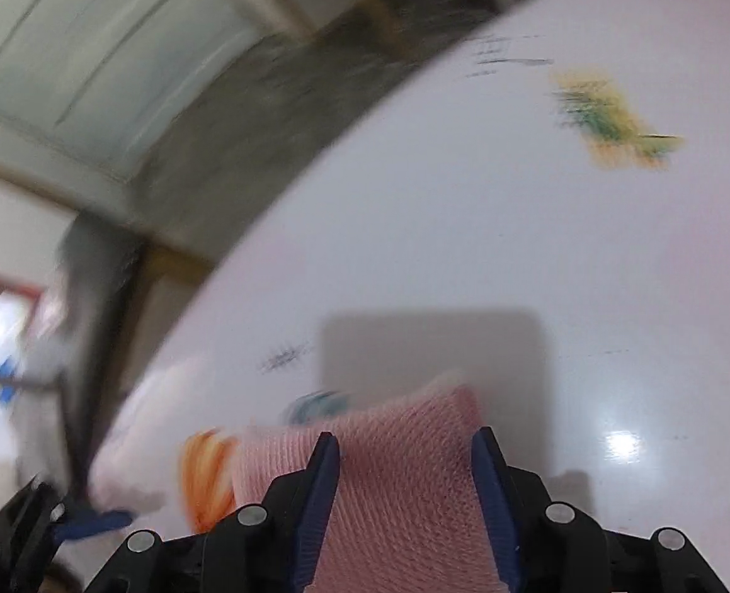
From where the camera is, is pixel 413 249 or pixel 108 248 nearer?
pixel 413 249

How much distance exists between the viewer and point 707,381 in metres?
0.109

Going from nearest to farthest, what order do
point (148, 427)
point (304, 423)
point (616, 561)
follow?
point (616, 561)
point (304, 423)
point (148, 427)

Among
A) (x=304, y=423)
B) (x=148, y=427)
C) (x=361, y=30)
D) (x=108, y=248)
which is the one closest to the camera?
(x=304, y=423)

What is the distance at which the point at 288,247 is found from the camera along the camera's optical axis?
0.679 feet

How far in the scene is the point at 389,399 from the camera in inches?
6.43

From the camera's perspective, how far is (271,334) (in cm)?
19.7

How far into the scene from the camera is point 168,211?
1.137 m

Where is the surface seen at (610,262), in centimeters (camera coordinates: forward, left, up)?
(13.9, -10.2, 1.8)

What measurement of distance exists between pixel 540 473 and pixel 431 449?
49 millimetres

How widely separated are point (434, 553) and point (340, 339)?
0.338ft

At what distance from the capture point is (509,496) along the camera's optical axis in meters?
0.077

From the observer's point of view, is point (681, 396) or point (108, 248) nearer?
point (681, 396)

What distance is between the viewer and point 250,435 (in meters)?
0.187

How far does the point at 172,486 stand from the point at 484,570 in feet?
0.637

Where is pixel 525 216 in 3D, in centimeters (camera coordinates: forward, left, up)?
(16.0, -7.0, 3.7)

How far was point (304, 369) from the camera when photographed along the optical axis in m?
0.184

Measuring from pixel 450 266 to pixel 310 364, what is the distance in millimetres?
80

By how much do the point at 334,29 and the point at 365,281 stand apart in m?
1.242

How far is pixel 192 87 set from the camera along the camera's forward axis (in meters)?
1.238

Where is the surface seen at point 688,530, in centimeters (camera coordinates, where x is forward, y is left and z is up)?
(9.4, -13.1, -9.2)

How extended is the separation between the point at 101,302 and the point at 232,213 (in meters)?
0.624

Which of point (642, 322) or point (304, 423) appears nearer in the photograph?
point (642, 322)
